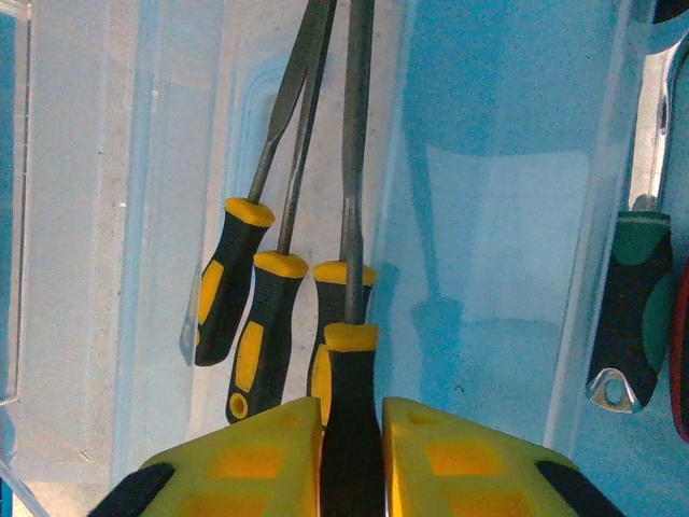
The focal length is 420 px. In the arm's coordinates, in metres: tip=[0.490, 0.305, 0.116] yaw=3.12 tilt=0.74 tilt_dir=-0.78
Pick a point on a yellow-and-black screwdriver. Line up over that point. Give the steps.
Yellow-and-black screwdriver: pixel (350, 366)
Spot straight below the gripper: (352, 419)
Gap right in the picture ≈ 0.003 m
Gap up in the picture ≈ 0.013 m
Picture right, in the arm's axes = (cos(yaw), sin(yaw)) = (cos(3.12), sin(3.12)) = (-1.000, 0.022)
Picture up, in the arm's axes = (-sin(yaw), cos(yaw)) = (-0.022, -1.000)
Move = gap right × picture right + gap up × picture up = 0.003 × (-1.000, 0.022) + 0.013 × (-0.022, -1.000) = (-0.003, -0.013) m
Target = tip + move = (0.490, 0.305) + (-0.003, -0.013) = (0.487, 0.292) m
Distance to move = √((-0.003)² + (-0.013)²) = 0.013 m
Lined up already (within 0.02 m)? 0.013 < 0.02, so yes
